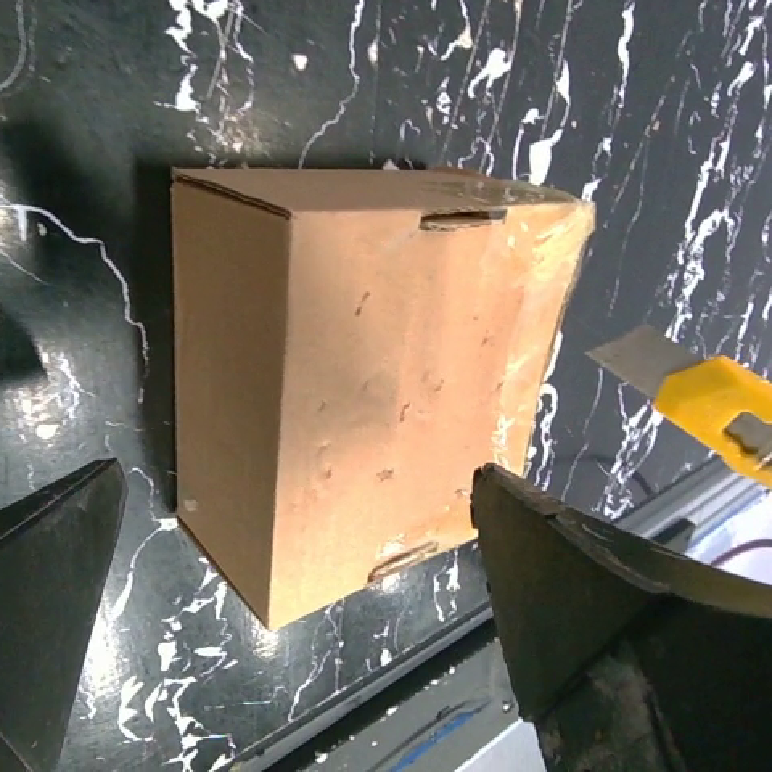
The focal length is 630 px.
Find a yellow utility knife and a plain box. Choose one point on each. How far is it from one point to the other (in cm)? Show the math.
Yellow utility knife: pixel (755, 425), depth ~ 15.4 cm
Plain box: pixel (369, 314), depth ~ 14.5 cm
Gap across the image ~ 10.0 cm
Depth gap = 15.4 - 14.5 = 0.9 cm
Straight-line distance = sqrt(gap across the image**2 + depth gap**2) = sqrt(10.0**2 + 0.9**2) = 10.0 cm
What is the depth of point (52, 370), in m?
0.170
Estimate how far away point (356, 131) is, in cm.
19.6
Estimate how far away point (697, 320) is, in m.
0.399
